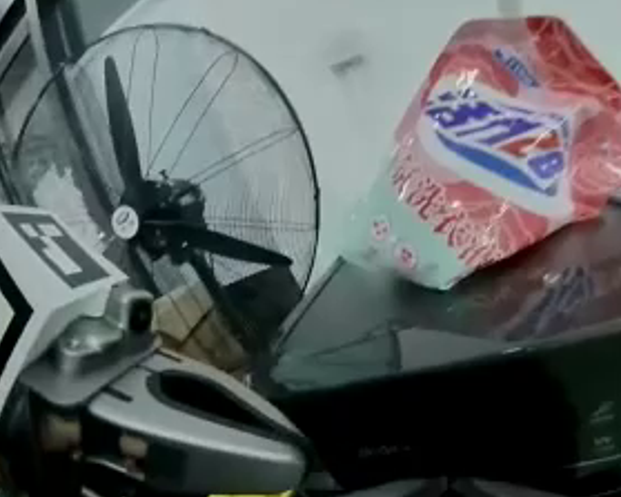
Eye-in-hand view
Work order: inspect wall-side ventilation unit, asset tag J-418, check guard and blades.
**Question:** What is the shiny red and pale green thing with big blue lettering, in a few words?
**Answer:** A plastic bag of packaged product

**Question:** Distance from camera to pixel (181, 317) minus distance to the spot at (410, 408): what is it (mm)? Digits only.
**Answer:** 1052

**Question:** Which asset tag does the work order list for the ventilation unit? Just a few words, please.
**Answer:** Asset tag J-418

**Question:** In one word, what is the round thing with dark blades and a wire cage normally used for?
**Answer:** Cooling

**Question:** What's the distance between the spot at (410, 408) and pixel (528, 41) (mm)? Digits only.
**Answer:** 298

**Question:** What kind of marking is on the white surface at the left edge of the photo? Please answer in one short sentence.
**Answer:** It has bold black geometric shapes on it, like a printed square marker.

